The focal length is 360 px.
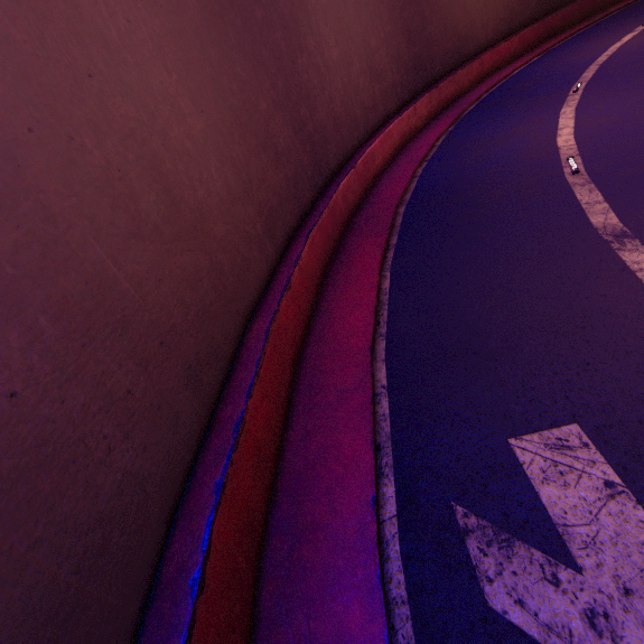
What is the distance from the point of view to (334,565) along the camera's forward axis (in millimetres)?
4442

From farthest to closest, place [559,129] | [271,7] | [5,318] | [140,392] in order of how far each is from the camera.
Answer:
[559,129] > [271,7] > [140,392] > [5,318]

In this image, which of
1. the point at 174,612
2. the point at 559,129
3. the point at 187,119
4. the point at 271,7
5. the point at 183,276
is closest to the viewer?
the point at 174,612

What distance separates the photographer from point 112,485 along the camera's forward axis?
3.56 m

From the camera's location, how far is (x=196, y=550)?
3.83 metres

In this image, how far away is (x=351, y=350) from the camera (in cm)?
757

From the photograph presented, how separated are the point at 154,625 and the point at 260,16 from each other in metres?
12.7

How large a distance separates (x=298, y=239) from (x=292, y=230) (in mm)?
490

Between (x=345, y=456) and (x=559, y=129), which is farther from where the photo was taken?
(x=559, y=129)

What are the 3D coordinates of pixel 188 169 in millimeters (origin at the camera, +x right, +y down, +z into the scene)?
(-2329, -2637, 6257)

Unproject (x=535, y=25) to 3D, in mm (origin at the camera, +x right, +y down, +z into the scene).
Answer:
(14260, -19812, 25270)

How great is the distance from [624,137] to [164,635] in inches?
615

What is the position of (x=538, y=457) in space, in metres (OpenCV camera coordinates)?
(2.88, 1.82, 4.82)

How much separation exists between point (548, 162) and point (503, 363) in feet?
28.6

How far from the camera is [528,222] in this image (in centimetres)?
936

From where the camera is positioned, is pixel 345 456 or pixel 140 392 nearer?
pixel 140 392

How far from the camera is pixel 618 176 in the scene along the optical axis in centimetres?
960

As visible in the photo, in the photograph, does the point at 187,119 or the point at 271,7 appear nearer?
the point at 187,119

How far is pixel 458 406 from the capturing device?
19.1 feet

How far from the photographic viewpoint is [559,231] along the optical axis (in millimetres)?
8616

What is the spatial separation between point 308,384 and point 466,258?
5.11m

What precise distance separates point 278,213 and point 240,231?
2.28 meters

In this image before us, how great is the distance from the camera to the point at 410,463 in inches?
210
